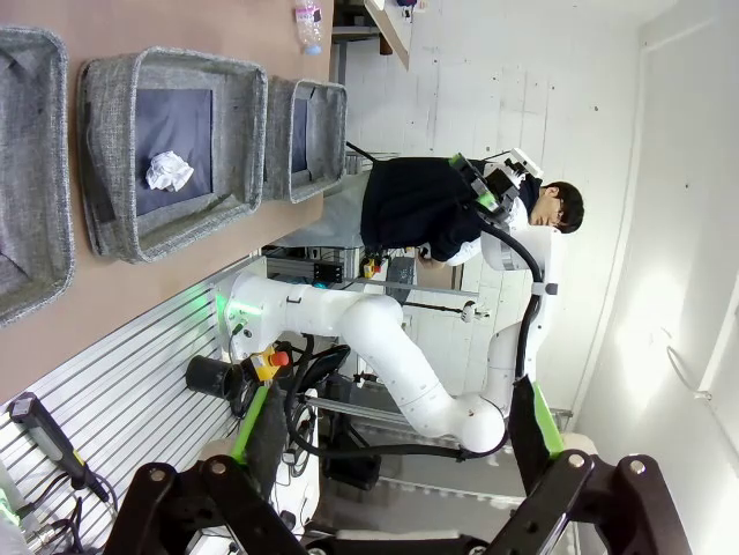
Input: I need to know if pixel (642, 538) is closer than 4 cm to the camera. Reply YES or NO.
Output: NO
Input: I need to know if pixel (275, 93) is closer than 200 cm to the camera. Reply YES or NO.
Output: YES
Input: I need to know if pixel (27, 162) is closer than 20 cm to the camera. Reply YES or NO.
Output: NO
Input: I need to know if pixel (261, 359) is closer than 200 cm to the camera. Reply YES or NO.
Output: YES
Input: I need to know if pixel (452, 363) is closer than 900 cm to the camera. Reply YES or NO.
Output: YES
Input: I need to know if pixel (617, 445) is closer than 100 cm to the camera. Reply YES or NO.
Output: NO
